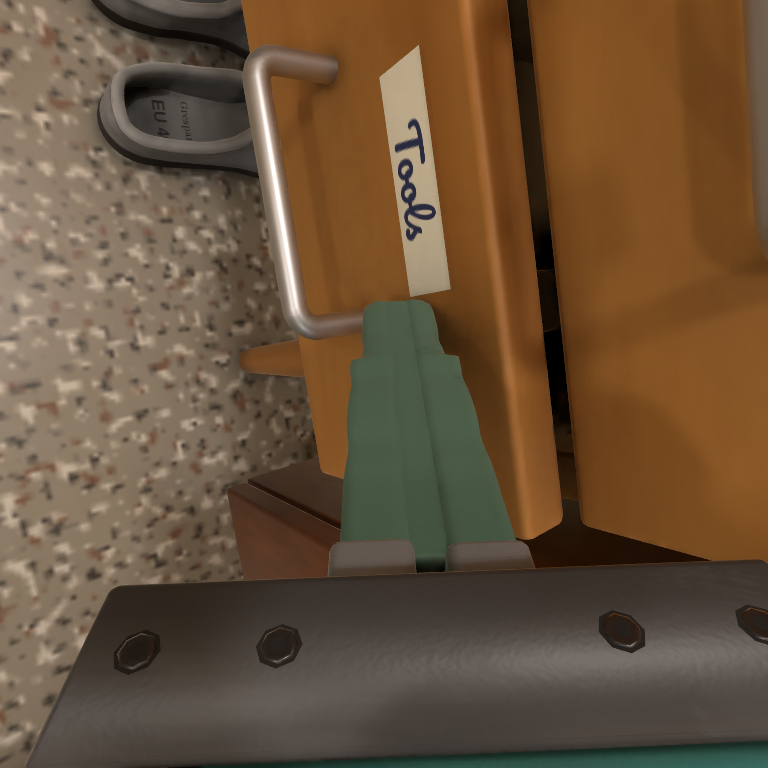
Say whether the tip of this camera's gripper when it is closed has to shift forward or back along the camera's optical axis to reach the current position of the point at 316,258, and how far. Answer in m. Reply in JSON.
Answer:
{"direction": "forward", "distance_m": 0.053}

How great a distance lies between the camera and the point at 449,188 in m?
0.150

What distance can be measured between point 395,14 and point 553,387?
16.3cm

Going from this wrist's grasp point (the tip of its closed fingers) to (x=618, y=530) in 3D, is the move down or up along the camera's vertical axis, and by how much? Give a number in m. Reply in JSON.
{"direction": "down", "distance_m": 0.061}

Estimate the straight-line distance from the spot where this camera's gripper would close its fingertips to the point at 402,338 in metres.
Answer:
0.028

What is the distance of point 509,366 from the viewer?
147 mm

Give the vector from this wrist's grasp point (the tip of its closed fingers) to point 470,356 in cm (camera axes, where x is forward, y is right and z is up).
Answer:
(-1.1, 2.2, -1.1)

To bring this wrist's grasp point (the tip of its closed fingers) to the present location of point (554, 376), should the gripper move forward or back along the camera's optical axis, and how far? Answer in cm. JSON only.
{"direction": "forward", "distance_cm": 10.9}

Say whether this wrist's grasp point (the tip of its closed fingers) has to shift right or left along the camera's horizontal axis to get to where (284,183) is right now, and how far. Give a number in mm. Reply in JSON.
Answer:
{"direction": "left", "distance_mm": 38}

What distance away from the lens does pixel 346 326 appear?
18.6 centimetres

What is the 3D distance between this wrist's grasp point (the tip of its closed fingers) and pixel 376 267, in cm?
3.1

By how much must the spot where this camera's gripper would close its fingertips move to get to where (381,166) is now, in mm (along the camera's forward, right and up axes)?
(6, -5, 54)

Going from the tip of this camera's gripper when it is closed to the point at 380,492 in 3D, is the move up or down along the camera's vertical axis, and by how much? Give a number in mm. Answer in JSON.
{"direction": "down", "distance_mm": 38}

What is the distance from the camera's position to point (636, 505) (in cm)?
14.2

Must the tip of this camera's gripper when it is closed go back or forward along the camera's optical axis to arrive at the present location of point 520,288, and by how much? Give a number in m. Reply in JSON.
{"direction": "back", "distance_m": 0.019}

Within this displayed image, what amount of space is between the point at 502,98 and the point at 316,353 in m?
0.131

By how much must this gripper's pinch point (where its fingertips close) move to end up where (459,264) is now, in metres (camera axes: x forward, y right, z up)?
(-0.014, 0.018, 0.016)

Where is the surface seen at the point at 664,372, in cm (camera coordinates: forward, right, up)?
(12.8, 7.0, 0.3)

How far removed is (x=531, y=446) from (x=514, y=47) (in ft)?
0.796

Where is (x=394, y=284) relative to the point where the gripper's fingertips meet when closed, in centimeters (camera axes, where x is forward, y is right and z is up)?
(1.3, -0.1, 1.5)
